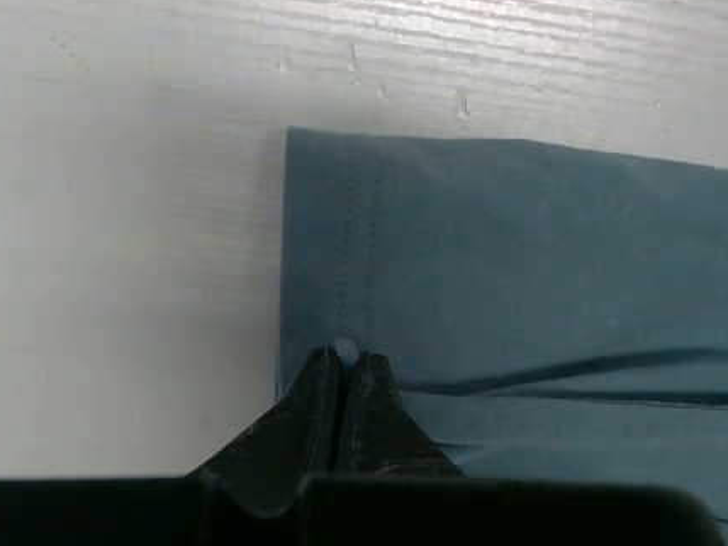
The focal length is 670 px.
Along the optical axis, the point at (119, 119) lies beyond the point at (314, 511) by 5.8 inches.
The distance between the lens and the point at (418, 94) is 7.3 inches.
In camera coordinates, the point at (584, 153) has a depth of 7.3 inches.
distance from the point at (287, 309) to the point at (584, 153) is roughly 3.7 inches
